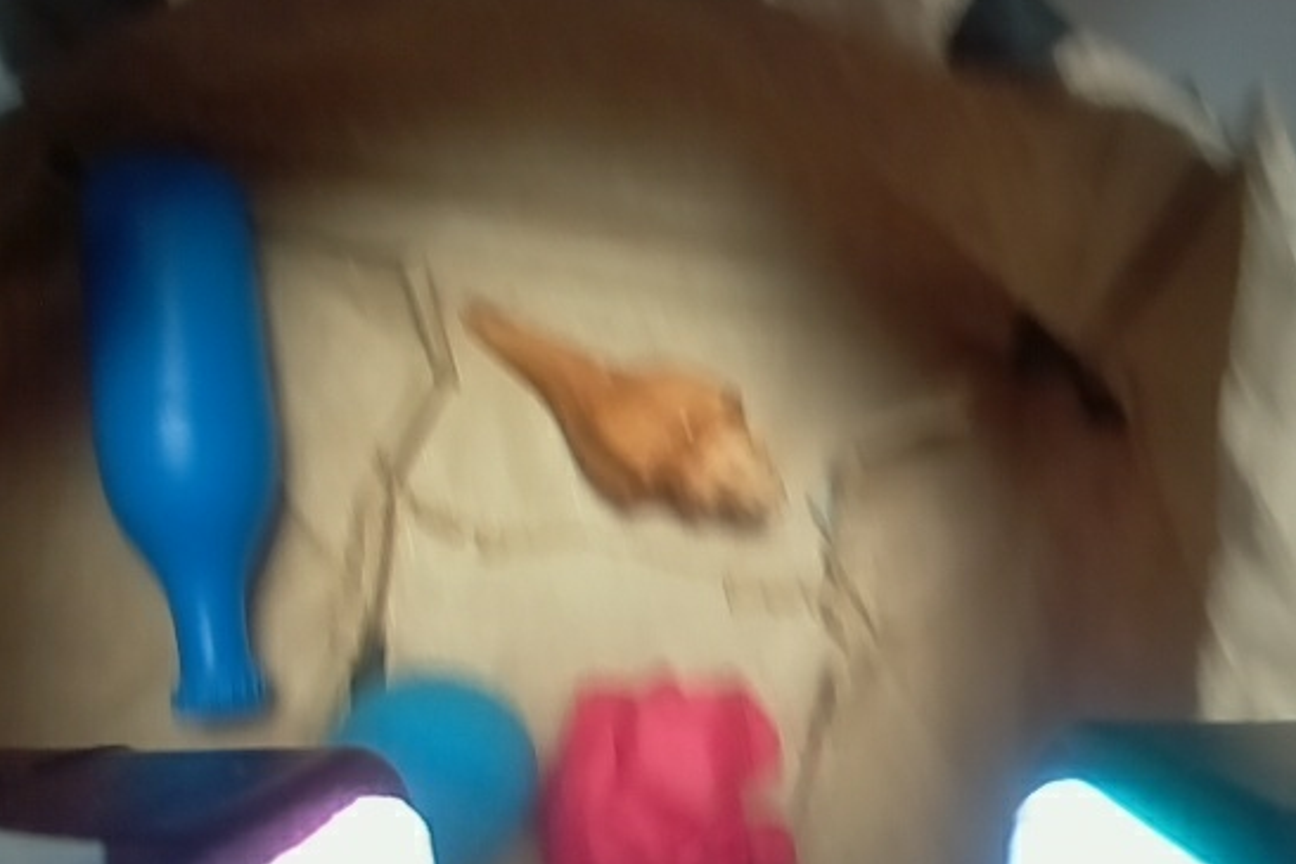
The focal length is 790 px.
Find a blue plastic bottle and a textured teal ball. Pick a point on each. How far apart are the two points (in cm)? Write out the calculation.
Blue plastic bottle: at (185, 429), depth ≈ 14.5 cm
Textured teal ball: at (460, 749), depth ≈ 14.1 cm
Offset across the image ≈ 8.1 cm
Depth offset = 14.5 − 14.1 = 0.4 cm
Total distance = √(offset across the image² + depth offset²) = √(8.1² + 0.4²) = 8.1 cm
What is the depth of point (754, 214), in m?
0.196
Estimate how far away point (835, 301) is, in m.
0.205
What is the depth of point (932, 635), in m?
0.195
